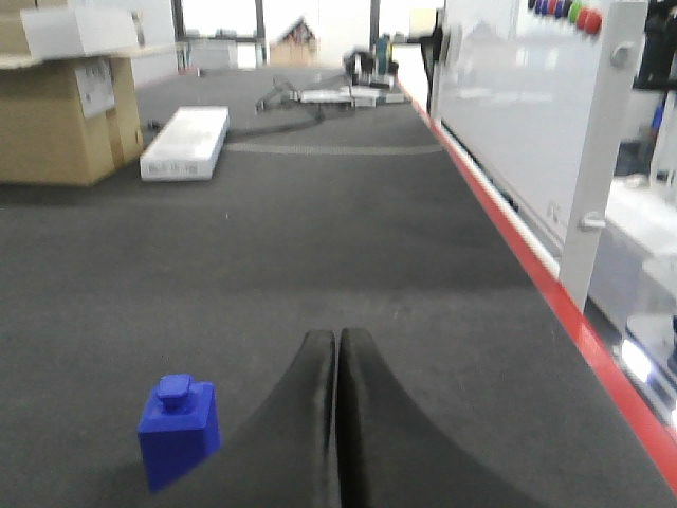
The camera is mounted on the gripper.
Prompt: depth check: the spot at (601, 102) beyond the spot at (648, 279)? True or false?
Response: false

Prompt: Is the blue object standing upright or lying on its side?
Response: The blue object is standing upright, with its knob at the top.

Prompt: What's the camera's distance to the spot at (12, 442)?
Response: 0.418 m

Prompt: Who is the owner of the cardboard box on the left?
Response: The photo cannot show that.

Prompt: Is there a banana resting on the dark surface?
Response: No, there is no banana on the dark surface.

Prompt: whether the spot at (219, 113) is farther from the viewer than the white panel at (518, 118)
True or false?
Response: true

